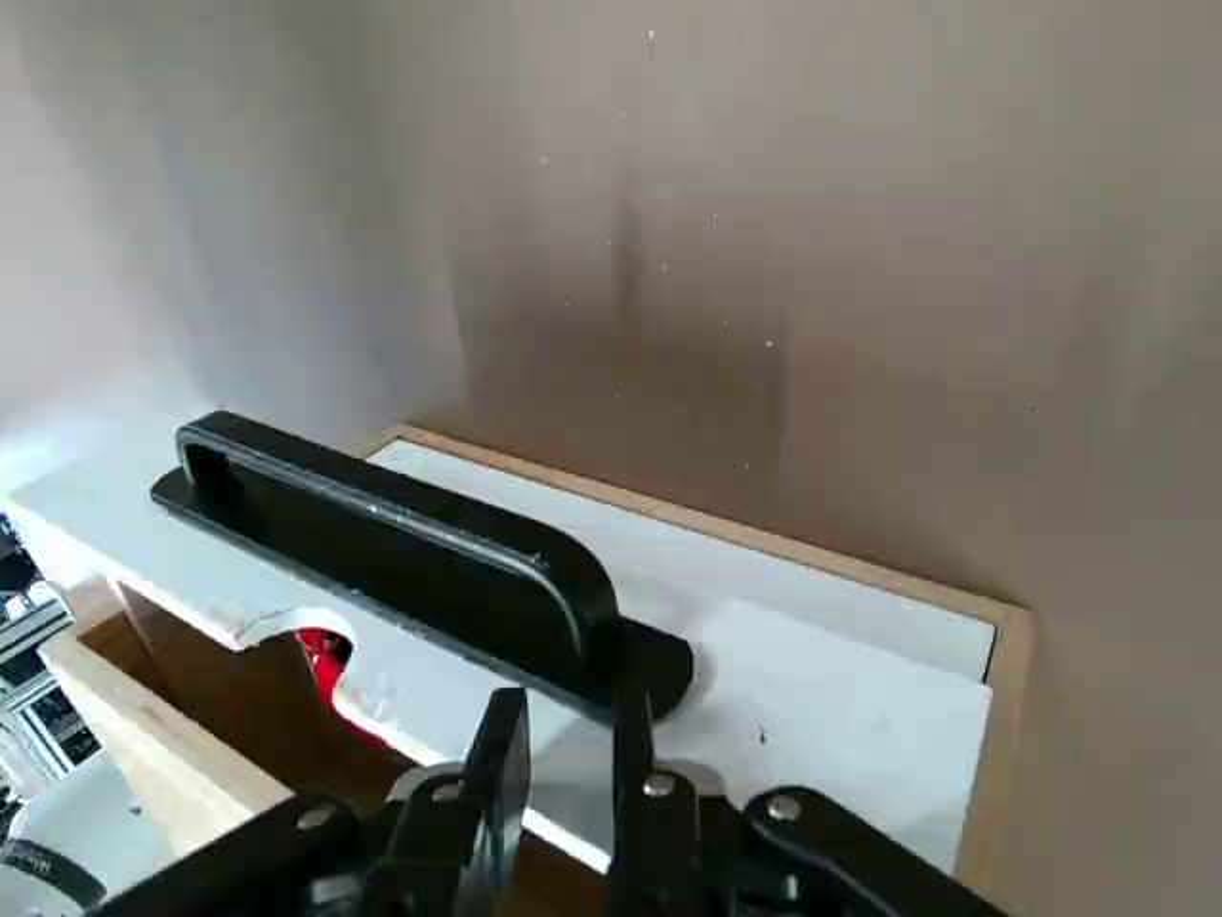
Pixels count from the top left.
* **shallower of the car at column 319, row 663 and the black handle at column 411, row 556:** black handle
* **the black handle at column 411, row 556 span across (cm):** 4.0
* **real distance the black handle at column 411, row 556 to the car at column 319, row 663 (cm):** 7.0
